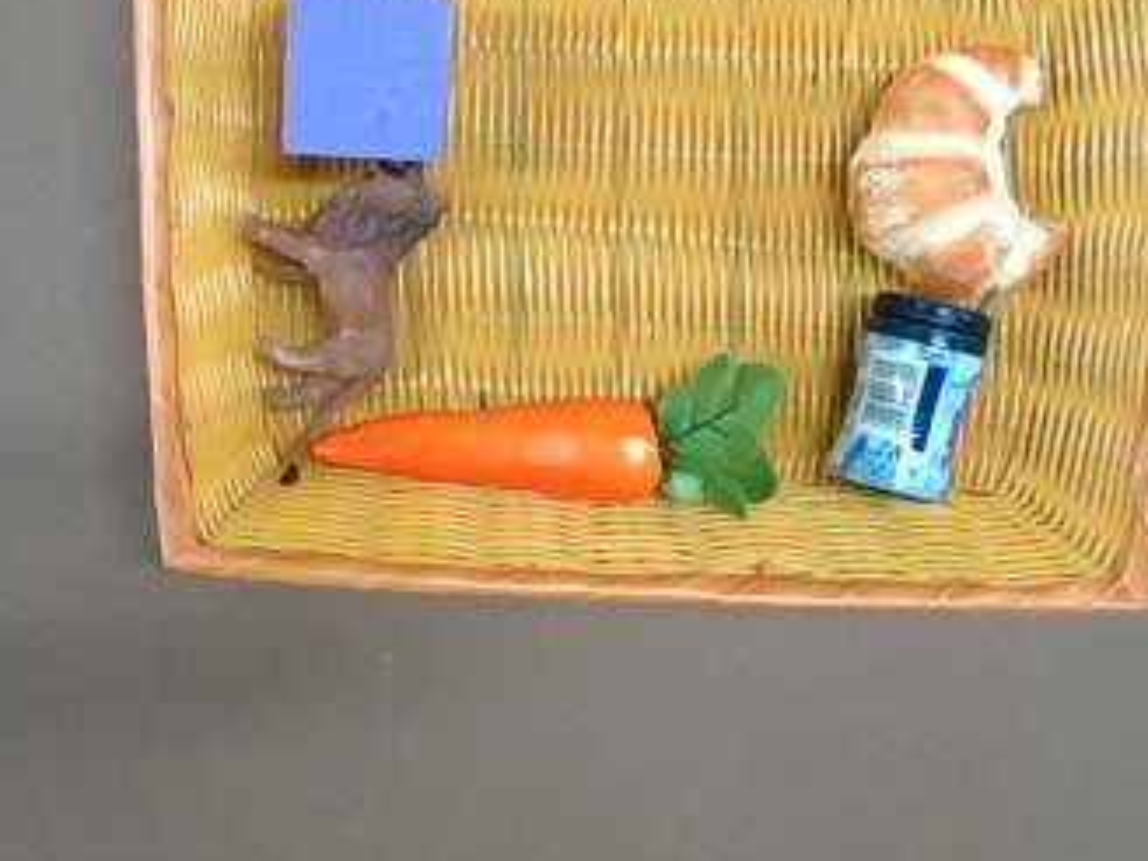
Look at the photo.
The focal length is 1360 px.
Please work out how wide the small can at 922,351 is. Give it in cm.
It's about 4.2 cm across.

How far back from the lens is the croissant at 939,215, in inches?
20.5 in or so.

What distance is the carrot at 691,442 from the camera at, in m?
About 0.548 m.

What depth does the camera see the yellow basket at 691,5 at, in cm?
It's 55.2 cm away.

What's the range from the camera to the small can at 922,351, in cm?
It's 53.0 cm away.

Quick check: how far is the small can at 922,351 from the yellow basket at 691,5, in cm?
About 16.9 cm apart.

